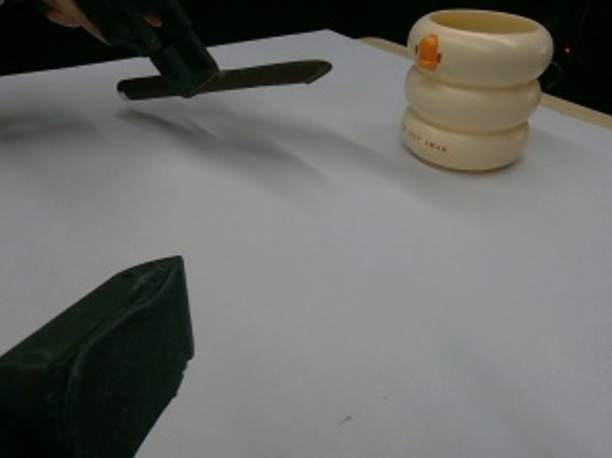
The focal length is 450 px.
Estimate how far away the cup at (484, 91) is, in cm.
32.5
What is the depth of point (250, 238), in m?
0.272
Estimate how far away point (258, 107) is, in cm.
43.9
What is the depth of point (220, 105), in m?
0.438
